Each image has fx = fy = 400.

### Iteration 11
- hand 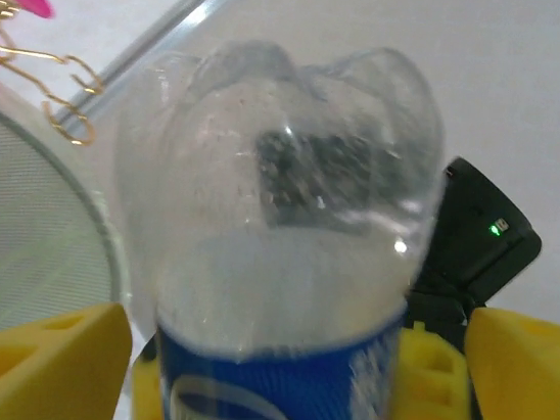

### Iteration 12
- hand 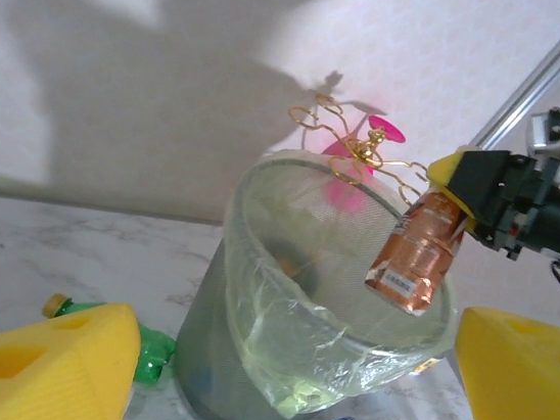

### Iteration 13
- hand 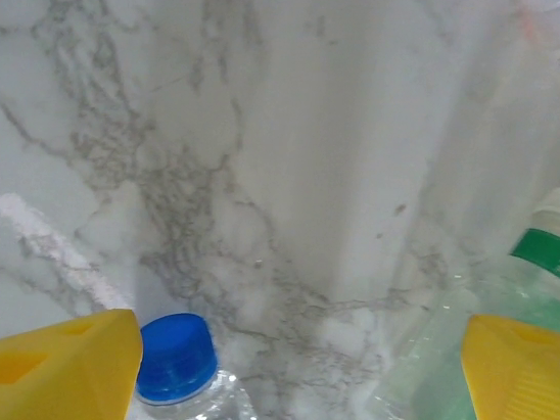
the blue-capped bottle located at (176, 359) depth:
5.5 in
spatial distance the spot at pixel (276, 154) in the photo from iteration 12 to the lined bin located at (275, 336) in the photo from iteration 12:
9.0 in
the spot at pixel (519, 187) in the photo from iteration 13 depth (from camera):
8.4 in
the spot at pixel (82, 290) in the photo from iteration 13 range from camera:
6.2 in
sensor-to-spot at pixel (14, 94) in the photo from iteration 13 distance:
5.0 in
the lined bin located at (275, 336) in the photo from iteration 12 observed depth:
13.1 in
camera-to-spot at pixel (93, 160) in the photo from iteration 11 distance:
31.7 in
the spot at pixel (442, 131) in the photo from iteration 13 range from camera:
7.3 in
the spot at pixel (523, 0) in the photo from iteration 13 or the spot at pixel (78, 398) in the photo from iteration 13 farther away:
the spot at pixel (523, 0) in the photo from iteration 13
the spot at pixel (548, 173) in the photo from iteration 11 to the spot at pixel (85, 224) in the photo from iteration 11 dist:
25.7 in
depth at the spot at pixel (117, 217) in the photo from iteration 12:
26.6 in
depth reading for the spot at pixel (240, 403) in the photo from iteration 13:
7.7 in
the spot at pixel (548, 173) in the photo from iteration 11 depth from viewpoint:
24.1 in
